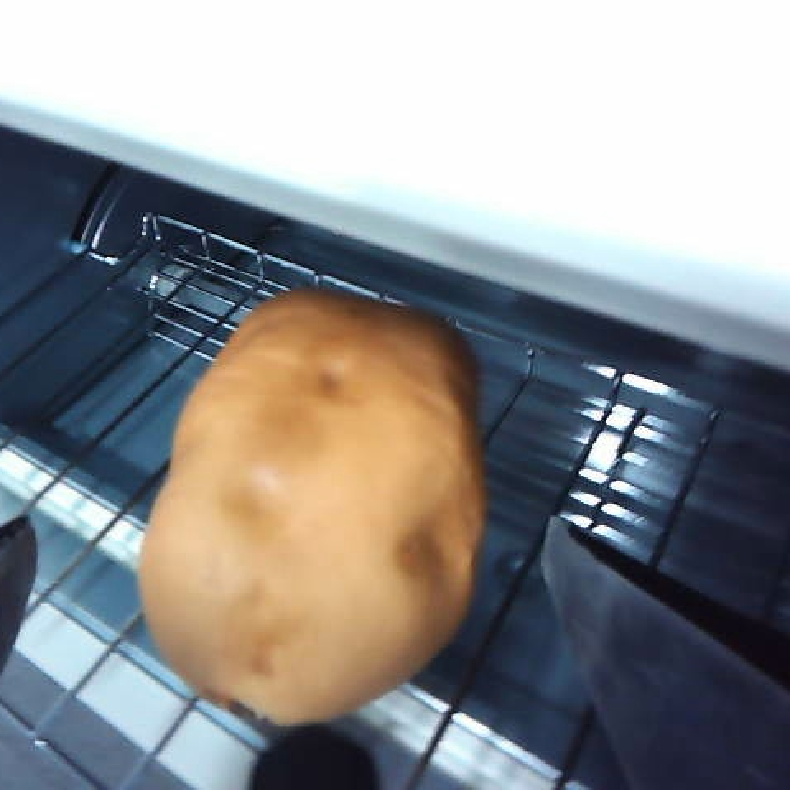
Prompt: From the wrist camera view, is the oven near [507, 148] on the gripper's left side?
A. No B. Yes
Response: A

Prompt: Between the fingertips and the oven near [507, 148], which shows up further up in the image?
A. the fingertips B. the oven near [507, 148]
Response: B

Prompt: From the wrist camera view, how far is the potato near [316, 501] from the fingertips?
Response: 1.7 centimeters

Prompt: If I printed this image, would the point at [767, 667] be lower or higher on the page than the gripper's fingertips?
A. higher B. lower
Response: B

